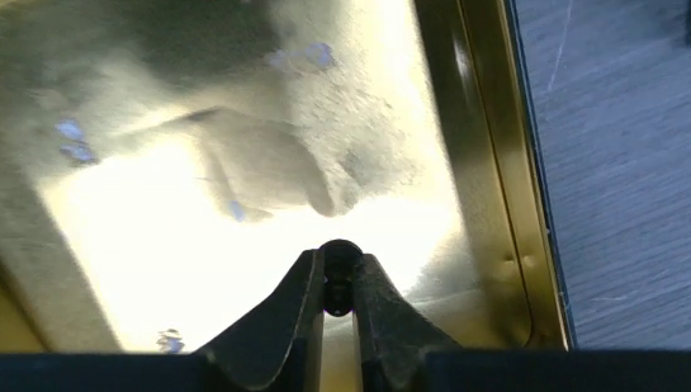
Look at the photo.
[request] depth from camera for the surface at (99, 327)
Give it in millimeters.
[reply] About 193 millimeters.
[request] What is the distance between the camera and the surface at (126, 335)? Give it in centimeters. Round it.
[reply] Roughly 19 centimeters.
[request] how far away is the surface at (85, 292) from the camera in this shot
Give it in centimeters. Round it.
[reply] I'd estimate 19 centimeters.
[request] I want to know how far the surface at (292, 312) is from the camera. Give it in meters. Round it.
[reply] 0.10 meters or so.
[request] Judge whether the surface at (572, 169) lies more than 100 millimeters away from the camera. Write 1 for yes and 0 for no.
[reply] 1
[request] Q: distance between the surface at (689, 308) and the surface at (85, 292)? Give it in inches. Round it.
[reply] Somewhere around 9 inches.
